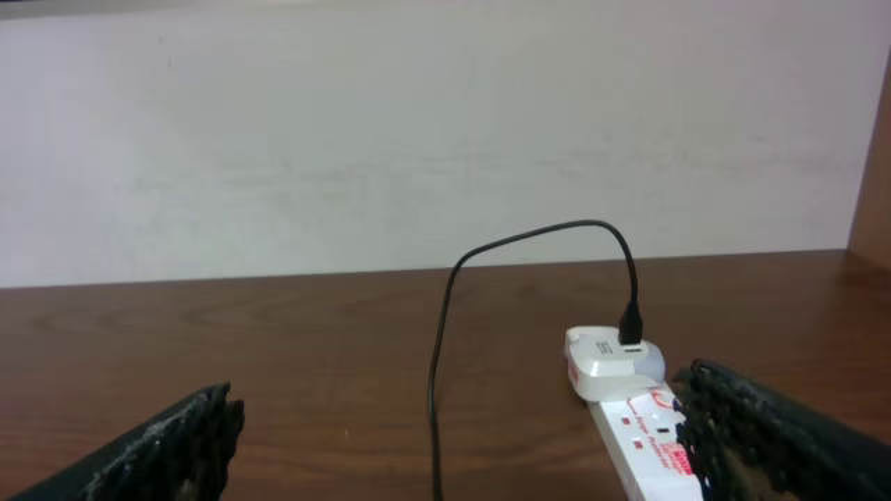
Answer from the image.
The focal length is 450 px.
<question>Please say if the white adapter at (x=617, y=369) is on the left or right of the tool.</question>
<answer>Right!</answer>
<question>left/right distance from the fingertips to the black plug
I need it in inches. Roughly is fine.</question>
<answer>About 6 in to the right, I think.</answer>
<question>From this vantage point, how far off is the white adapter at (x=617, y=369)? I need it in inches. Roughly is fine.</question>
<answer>It's about 13 in away.</answer>
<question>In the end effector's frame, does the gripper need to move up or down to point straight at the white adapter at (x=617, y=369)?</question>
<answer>Go down.</answer>
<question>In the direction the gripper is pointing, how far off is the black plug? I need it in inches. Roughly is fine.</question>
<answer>9 in ahead.</answer>
